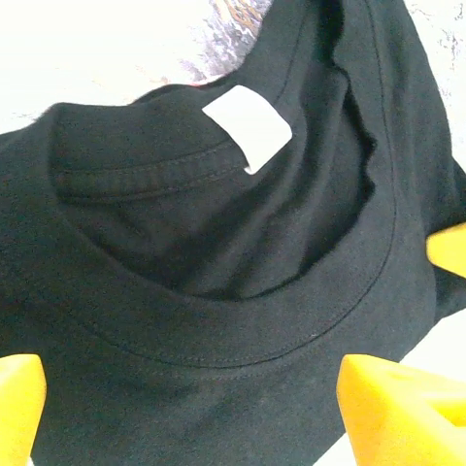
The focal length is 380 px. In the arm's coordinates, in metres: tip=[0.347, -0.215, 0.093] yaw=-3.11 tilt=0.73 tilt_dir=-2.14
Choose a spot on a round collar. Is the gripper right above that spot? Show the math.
Round collar: pixel (190, 321)
Going straight down, the gripper lands at: (134, 350)
Offset right in the image ~ 0.020 m
Offset up in the image ~ 0.008 m
Image right, in the arm's axes = (cos(yaw), sin(yaw)) = (cos(-3.11), sin(-3.11)) = (-1.000, -0.032)
Image up, in the arm's axes = (-sin(yaw), cos(yaw)) = (0.032, -1.000)
Move = offset right * image right + offset up * image up = 0.020 * (-1.000, -0.032) + 0.008 * (0.032, -1.000) = (-0.020, -0.009) m
Target = tip + move = (0.347, -0.215) + (-0.020, -0.009) = (0.327, -0.224) m
Distance to move = sqrt((-0.020)**2 + (-0.009)**2) = 0.022 m
Lined up (within 0.02 m)? 0.022 >= 0.02, so no
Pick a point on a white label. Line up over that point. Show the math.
White label: pixel (249, 129)
Going straight down, the gripper lands at: (134, 350)
Offset right in the image ~ 0.033 m
Offset up in the image ~ 0.076 m
Image right, in the arm's axes = (cos(yaw), sin(yaw)) = (cos(-3.11), sin(-3.11)) = (-1.000, -0.032)
Image up, in the arm's axes = (-sin(yaw), cos(yaw)) = (0.032, -1.000)
Move = offset right * image right + offset up * image up = 0.033 * (-1.000, -0.032) + 0.076 * (0.032, -1.000) = (-0.031, -0.077) m
Target = tip + move = (0.347, -0.215) + (-0.031, -0.077) = (0.316, -0.292) m
Distance to move = sqrt((-0.031)**2 + (-0.077)**2) = 0.083 m
Lined up already (within 0.02 m)? 0.083 >= 0.02, so no
